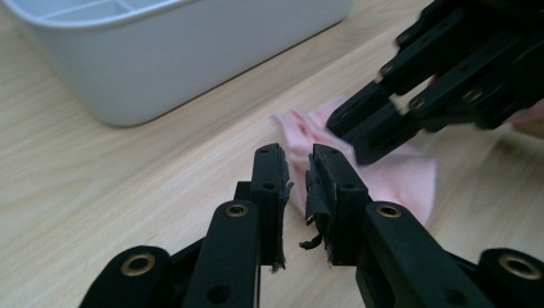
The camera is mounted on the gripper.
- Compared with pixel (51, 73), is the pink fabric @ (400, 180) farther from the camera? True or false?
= False.
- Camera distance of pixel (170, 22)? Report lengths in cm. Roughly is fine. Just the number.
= 16
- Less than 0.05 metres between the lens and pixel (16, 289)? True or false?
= False.
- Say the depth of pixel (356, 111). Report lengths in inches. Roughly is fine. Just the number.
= 6
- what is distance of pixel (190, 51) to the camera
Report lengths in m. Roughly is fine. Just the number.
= 0.19
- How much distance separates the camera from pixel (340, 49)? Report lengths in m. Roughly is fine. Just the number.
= 0.28
